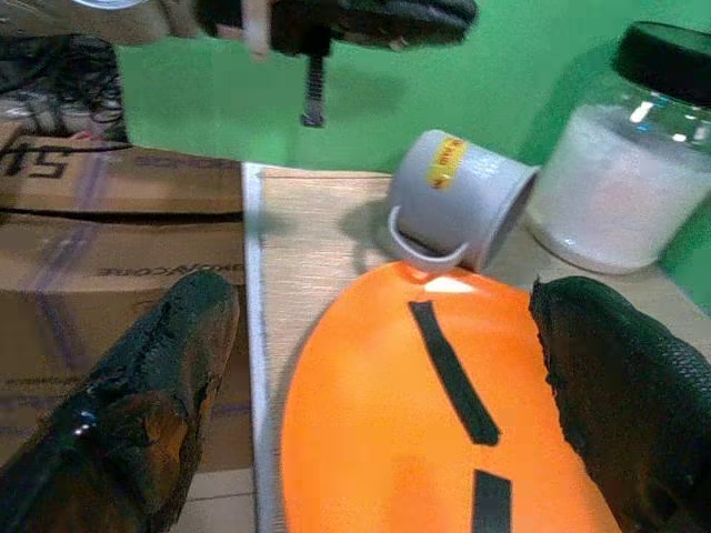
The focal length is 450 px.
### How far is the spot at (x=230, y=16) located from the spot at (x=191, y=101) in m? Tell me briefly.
Approximately 0.167 meters.

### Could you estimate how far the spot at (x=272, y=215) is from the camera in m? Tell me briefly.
Depth: 0.341 meters.

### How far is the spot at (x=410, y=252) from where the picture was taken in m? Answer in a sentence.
That's 0.273 meters.

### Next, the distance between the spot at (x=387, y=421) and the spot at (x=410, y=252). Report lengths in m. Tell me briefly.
Just about 0.098 meters.

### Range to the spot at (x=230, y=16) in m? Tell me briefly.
About 0.203 meters from the camera.

